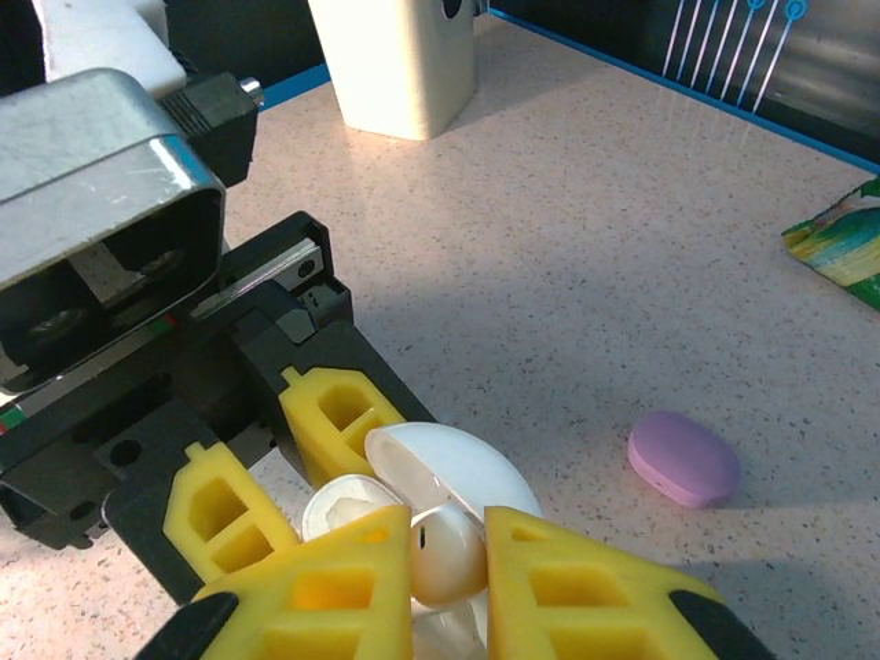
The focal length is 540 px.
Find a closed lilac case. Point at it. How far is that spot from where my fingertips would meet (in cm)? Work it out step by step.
Where the fingertips would meet: pixel (450, 535), depth ≈ 9.3 cm
Closed lilac case: pixel (684, 458), depth ≈ 29.0 cm
Forward = object depth − fingertip depth = 29.0 − 9.3 = 19.7 cm
Right of the fingertips ≈ 12.9 cm
Down from the fingertips ≈ 3.2 cm
Straight-line distance = √(forward² + right² + down²) = √(19.7² + 12.9² + 3.2²) = 23.8 cm
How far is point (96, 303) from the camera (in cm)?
8.6
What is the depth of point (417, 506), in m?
0.112
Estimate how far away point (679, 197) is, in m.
0.457
